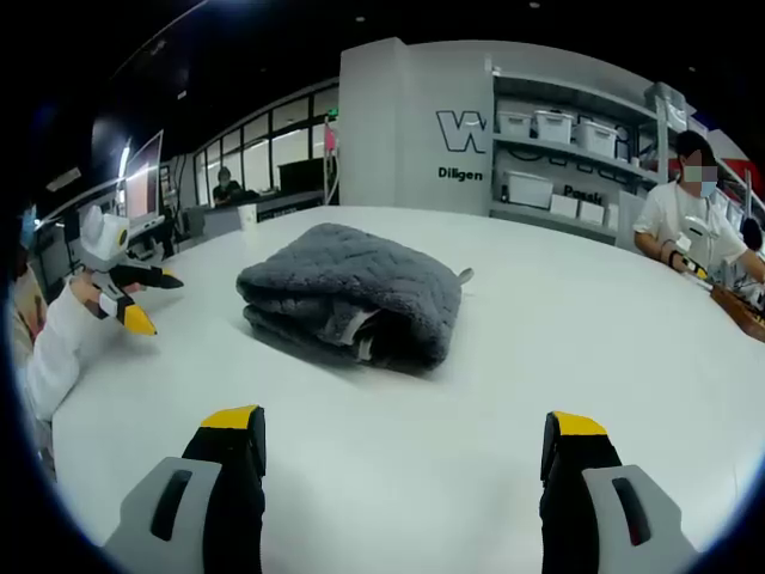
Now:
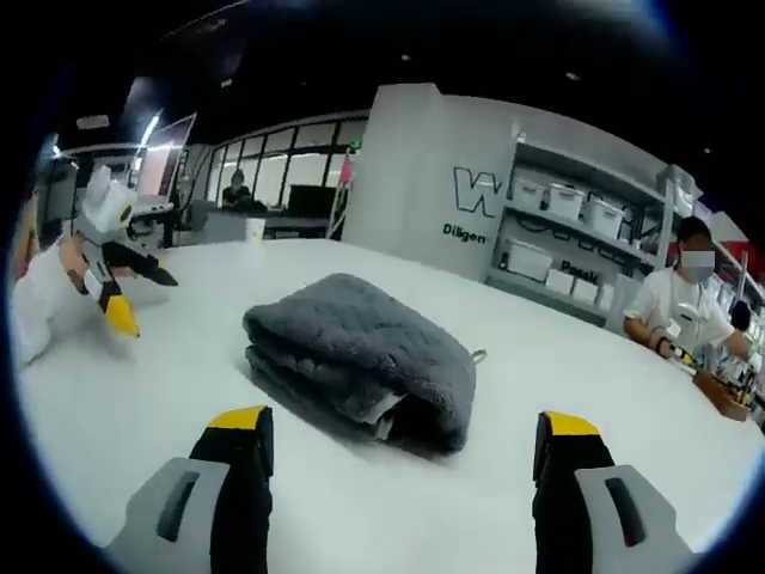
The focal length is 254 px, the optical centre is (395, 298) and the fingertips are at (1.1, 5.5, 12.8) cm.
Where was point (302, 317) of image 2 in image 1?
[281, 266]
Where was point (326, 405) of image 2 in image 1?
[310, 337]
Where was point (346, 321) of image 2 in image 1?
[319, 259]
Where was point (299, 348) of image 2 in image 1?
[281, 292]
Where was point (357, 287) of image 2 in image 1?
[334, 230]
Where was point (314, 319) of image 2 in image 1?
[291, 265]
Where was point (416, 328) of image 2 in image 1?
[386, 252]
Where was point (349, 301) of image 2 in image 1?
[324, 244]
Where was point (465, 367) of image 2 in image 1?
[439, 280]
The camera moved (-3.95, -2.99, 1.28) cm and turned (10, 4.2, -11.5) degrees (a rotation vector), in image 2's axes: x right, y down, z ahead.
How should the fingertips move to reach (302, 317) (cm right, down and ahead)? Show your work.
In image 1: (281, 266)
Lens distortion: too large to triangulate
Estimated depth ≈ 19.5 cm
Right of the camera ≈ -7.5 cm
Down from the camera ≈ 1.5 cm
Offset = (right, down, depth) - fingertips = (-7.5, 1.5, 19.5) - (1.1, 5.5, 12.8) = (-8.6, -4.0, 6.7) cm
Between the fingers? no
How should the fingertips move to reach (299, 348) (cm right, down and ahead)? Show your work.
In image 1: (281, 292)
Lens distortion: too large to triangulate
Estimated depth ≈ 18.1 cm
Right of the camera ≈ -7.3 cm
Down from the camera ≈ 3.9 cm
Offset = (right, down, depth) - fingertips = (-7.3, 3.9, 18.1) - (1.1, 5.5, 12.8) = (-8.4, -1.6, 5.3) cm
Between the fingers? no
